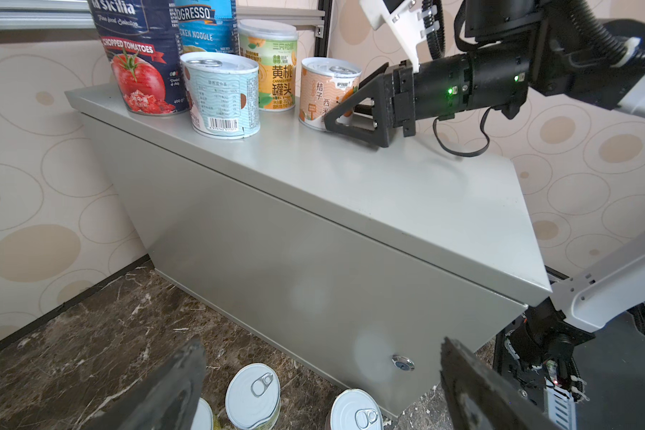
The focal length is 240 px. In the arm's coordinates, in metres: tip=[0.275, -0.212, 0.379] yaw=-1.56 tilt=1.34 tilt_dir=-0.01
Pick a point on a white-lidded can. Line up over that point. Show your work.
White-lidded can: at (253, 393)
Going straight down, the gripper lands at: (316, 377)
Gap right in the picture: about -0.067 m
Gap up in the picture: about 0.074 m, ignoring height (the point only appears below the landing spot because of the viewpoint)
Picture right, in the arm's axes = (cos(yaw), sin(yaw)) = (cos(-1.56), sin(-1.56)) = (0.011, -1.000)
Picture up, in the arm's axes = (-sin(yaw), cos(yaw)) = (1.000, 0.011)
Move = gap right * picture right + gap up * picture up = -0.067 * (0.011, -1.000) + 0.074 * (1.000, 0.011) = (0.073, 0.068) m
New position = tip + move = (0.275, -0.212) + (0.073, 0.068) = (0.348, -0.144) m
Length of the move = sqrt(0.073^2 + 0.068^2) = 0.100 m
Lined up before moving (within 0.02 m)? 0.100 >= 0.02, so no
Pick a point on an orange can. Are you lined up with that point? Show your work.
Orange can: at (330, 79)
Going straight down, the gripper lands at: (316, 377)
Gap right in the picture: about 0.008 m
Gap up in the picture: about 0.267 m
Picture right, in the arm's axes = (cos(yaw), sin(yaw)) = (cos(-1.56), sin(-1.56)) = (0.011, -1.000)
Picture up, in the arm's axes = (-sin(yaw), cos(yaw)) = (1.000, 0.011)
Move = gap right * picture right + gap up * picture up = 0.008 * (0.011, -1.000) + 0.267 * (1.000, 0.011) = (0.267, -0.005) m
New position = tip + move = (0.275, -0.212) + (0.267, -0.005) = (0.542, -0.217) m
Length of the move = sqrt(0.267^2 + (-0.005)^2) = 0.267 m
Lined up (within 0.02 m)? 0.267 >= 0.02, so no
